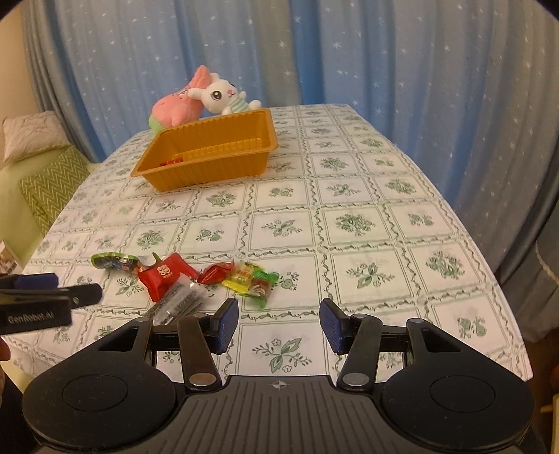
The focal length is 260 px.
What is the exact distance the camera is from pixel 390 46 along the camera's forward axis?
0.646m

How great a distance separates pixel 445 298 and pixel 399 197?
7.53 inches

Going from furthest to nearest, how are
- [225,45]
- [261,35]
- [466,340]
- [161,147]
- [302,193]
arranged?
[225,45] → [261,35] → [161,147] → [302,193] → [466,340]

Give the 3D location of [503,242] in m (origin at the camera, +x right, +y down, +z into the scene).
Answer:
(1.095, 0.003, 0.919)

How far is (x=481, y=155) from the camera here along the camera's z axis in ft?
2.660

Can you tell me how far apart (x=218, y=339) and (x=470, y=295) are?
0.920 feet

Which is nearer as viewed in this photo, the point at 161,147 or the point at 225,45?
the point at 161,147

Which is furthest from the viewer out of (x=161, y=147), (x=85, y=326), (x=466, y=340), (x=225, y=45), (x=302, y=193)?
(x=225, y=45)

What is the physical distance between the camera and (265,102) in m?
0.844

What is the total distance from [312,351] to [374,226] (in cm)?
19.1

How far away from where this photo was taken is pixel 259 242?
1.100 feet

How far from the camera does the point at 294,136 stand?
57.5 cm

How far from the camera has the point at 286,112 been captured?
0.747 meters

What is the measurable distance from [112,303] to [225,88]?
0.593 metres

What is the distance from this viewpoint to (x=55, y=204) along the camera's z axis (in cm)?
93.6

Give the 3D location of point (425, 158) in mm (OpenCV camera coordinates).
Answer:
(564, -320, 855)

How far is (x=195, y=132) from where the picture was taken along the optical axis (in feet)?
1.798

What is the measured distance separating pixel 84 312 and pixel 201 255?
7.46 inches

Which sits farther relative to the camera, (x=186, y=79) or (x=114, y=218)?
(x=186, y=79)

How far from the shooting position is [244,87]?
2.830ft

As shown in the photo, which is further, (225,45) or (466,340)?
(225,45)

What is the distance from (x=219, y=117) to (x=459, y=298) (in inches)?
22.52

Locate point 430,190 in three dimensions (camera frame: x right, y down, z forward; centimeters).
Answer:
(25.7, -8.8, 38.3)
